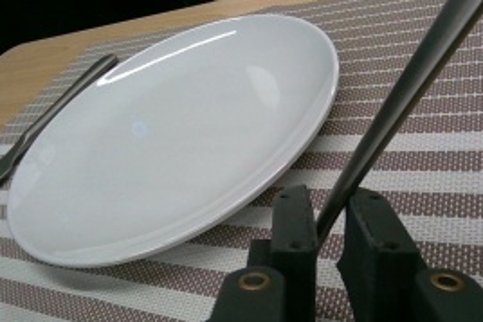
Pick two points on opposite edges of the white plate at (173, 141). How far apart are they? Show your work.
Physical span ≈ 18.9 cm
Edges: (20, 246), (326, 36)
Apparent span = √((326 - 20)² + (246 - 36)²) = 371 px
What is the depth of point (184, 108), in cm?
24.4
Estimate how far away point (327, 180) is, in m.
0.17
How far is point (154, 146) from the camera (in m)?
0.23
